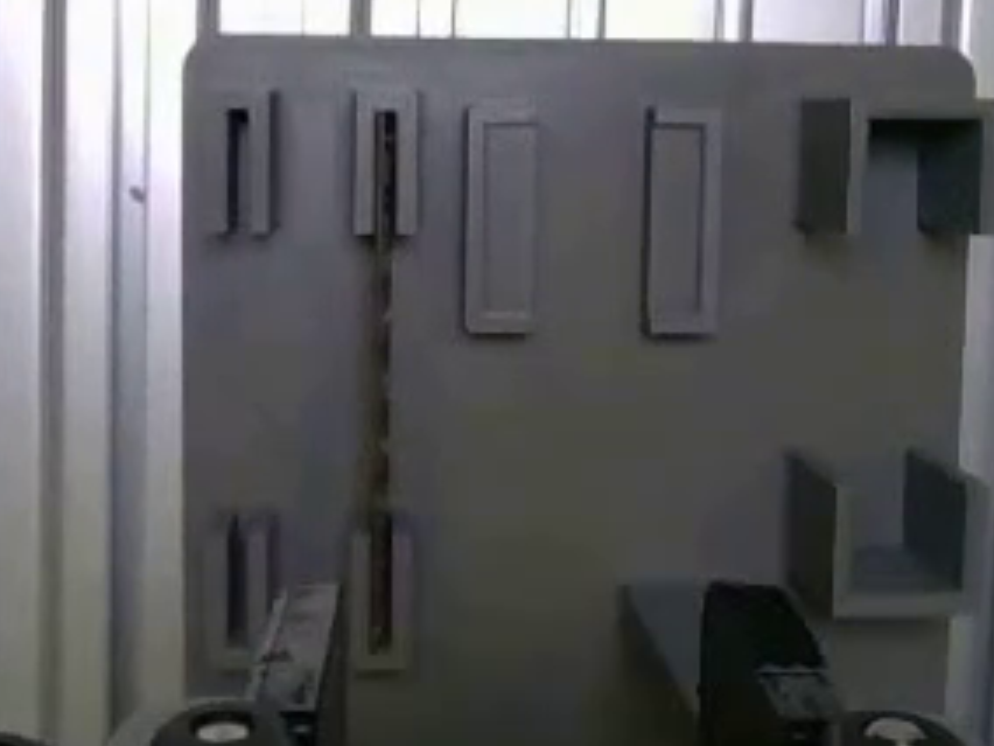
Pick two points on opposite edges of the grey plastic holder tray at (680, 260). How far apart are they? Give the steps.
Actual span ≈ 20.3 cm
Edge pixels: (187, 439), (953, 439)
Span in pixels = 953 − 187 = 766 px
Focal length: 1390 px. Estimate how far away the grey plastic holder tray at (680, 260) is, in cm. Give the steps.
Distance = focal length × actual span / span in pixels = 1390 × 20.3 / 766 = 36.8 cm
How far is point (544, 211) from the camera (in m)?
0.36
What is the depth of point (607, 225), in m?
0.36
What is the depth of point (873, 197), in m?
0.36
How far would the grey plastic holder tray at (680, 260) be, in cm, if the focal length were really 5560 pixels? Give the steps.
Distance = focal length × actual span / span in pixels = 5560 × 20.3 / 766 = 147.3 cm
